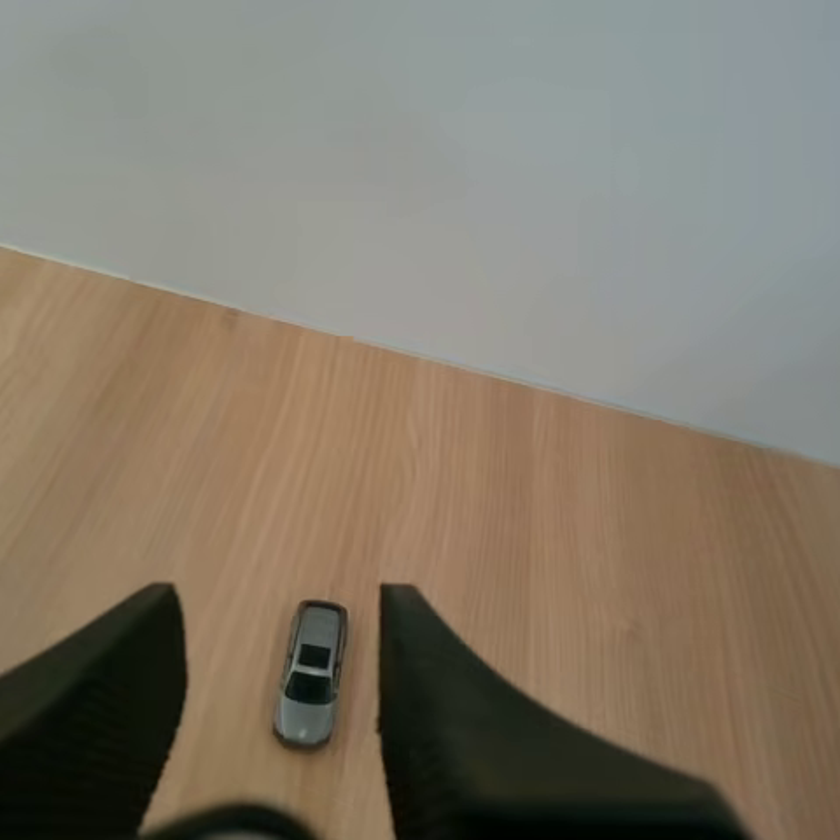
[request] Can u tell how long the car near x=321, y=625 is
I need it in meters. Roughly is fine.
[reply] 0.06
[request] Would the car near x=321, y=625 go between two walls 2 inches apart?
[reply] yes
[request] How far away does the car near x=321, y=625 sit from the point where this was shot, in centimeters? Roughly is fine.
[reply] 31
